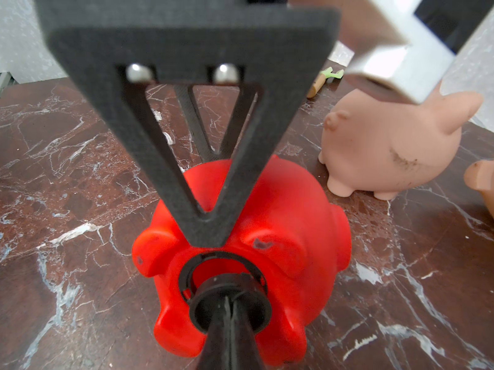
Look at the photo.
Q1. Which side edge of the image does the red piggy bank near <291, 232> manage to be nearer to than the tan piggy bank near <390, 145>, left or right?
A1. Left

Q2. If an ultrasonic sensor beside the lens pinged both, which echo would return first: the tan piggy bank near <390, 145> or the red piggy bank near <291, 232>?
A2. The red piggy bank

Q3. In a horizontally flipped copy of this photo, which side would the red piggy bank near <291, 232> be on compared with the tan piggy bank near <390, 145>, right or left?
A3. Right

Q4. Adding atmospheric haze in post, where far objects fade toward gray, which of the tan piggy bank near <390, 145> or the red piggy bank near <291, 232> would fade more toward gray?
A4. The tan piggy bank

